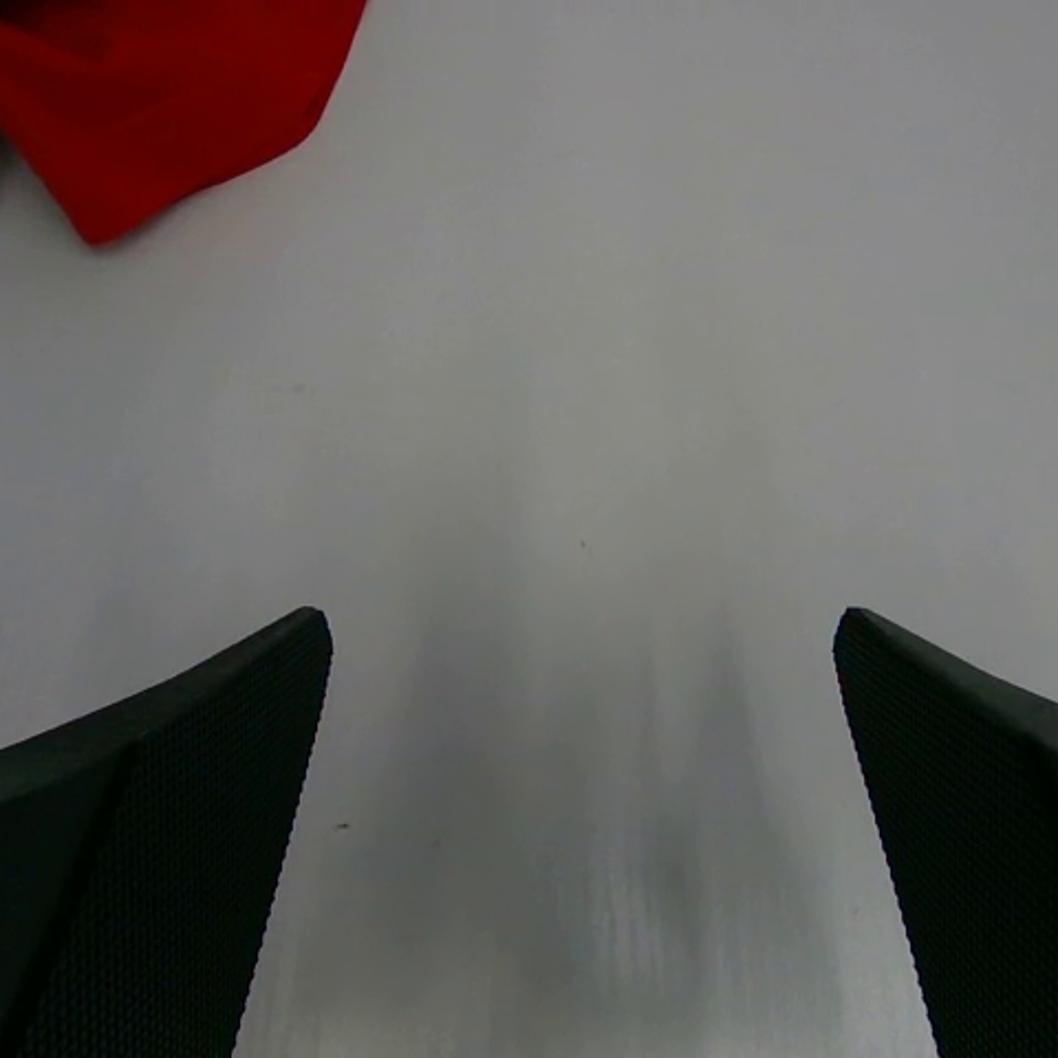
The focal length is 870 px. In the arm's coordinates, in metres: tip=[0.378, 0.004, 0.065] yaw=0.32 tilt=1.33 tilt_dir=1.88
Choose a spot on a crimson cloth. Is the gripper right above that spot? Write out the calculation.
Crimson cloth: at (137, 104)
Going straight down, the gripper lands at: (570, 714)
Offset right in the image ≈ -0.114 m
Offset up in the image ≈ 0.145 m
Image right, in the arm's axes = (cos(yaw), sin(yaw)) = (cos(0.32), sin(0.32)) = (0.949, 0.315)
Image up, in the arm's axes = (-sin(yaw), cos(yaw)) = (-0.315, 0.949)
Move = offset right · image right + offset up · image up = -0.114 · (0.949, 0.315) + 0.145 · (-0.315, 0.949) = (-0.154, 0.102) m
Goal = tip + move = (0.378, 0.004) + (-0.154, 0.102) = (0.224, 0.106) m
Length of the move = √((-0.154)² + 0.102²) = 0.185 m
Lined up (within 0.02 m)? 0.185 ≥ 0.02, so no
